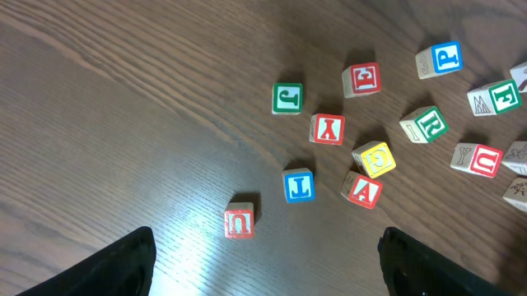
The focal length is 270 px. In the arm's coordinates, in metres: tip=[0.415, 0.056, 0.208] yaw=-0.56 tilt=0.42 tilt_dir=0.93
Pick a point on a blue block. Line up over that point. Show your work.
Blue block: at (299, 183)
Where the gripper would land: (257, 170)
Offset right in the image ≈ 0.043 m
Offset up in the image ≈ -0.011 m
Image right, in the arm's axes = (cos(yaw), sin(yaw)) = (cos(-0.56), sin(-0.56)) = (0.847, -0.531)
Image up, in the arm's axes = (-sin(yaw), cos(yaw)) = (0.531, 0.847)
Move = offset right × image right + offset up × image up = 0.043 × (0.847, -0.531) + (-0.011) × (0.531, 0.847) = (0.031, -0.032) m
Target = tip + move = (0.415, 0.056) + (0.031, -0.032) = (0.446, 0.024) m
Distance to move = √(0.031² + (-0.032)²) = 0.045 m
Already lined up (within 0.02 m)? 0.045 ≥ 0.02, so no
